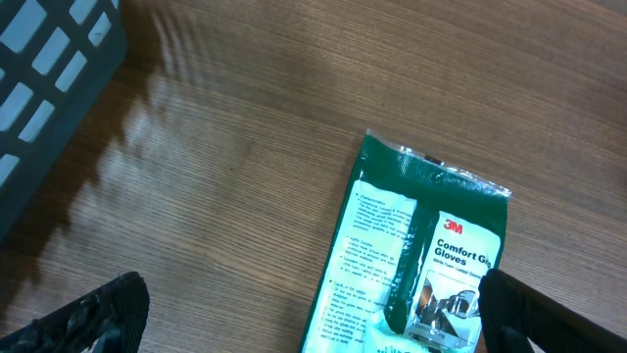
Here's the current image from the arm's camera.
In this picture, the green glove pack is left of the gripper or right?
right

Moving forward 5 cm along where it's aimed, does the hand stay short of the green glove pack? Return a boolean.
true

